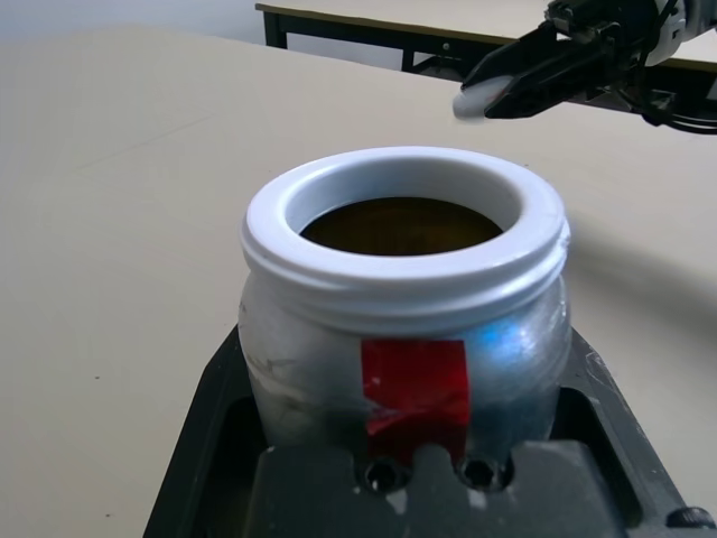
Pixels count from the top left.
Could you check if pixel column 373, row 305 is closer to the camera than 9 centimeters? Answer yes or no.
Yes.
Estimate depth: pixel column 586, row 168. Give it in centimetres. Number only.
47
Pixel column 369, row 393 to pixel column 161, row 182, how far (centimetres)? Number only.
37
